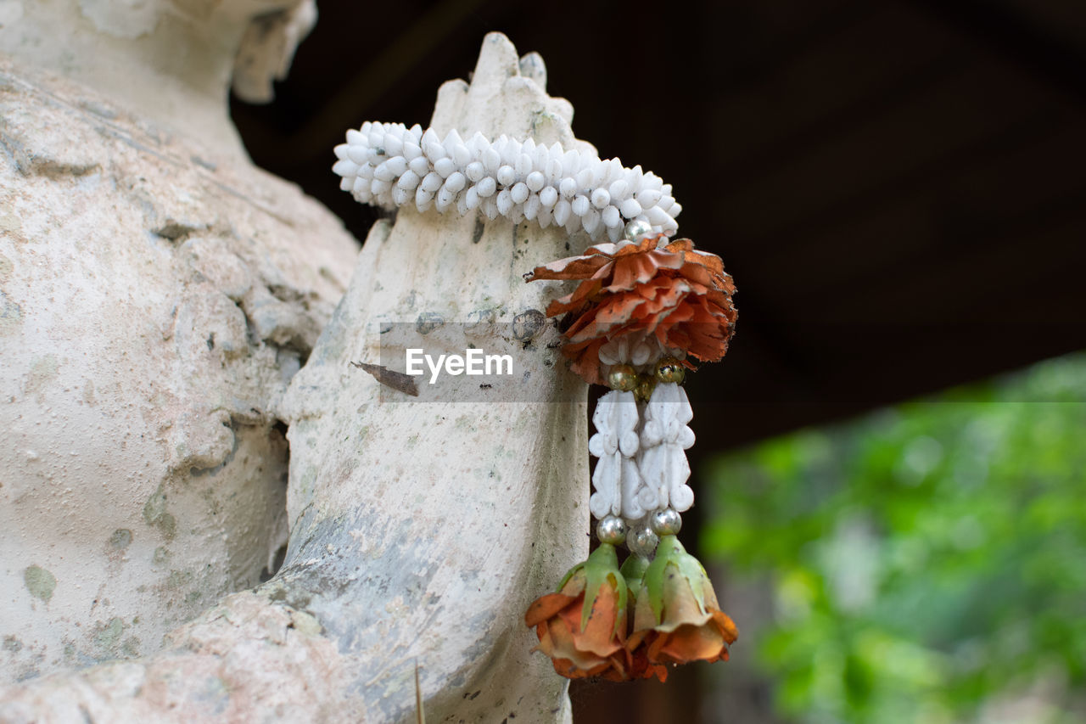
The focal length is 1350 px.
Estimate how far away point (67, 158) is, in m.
0.38
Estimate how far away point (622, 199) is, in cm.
35.9
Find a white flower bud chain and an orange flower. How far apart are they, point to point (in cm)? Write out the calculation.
White flower bud chain: pixel (502, 179), depth ≈ 35.4 cm
Orange flower: pixel (642, 300), depth ≈ 32.8 cm
Offset in the image plane ≈ 4.8 cm
Depth offset = 35.4 - 32.8 = 2.6 cm
Straight-line distance = √(offset in the image plane² + depth offset²) = √(4.8² + 2.6²) = 5.5 cm
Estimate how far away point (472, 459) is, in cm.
35.0
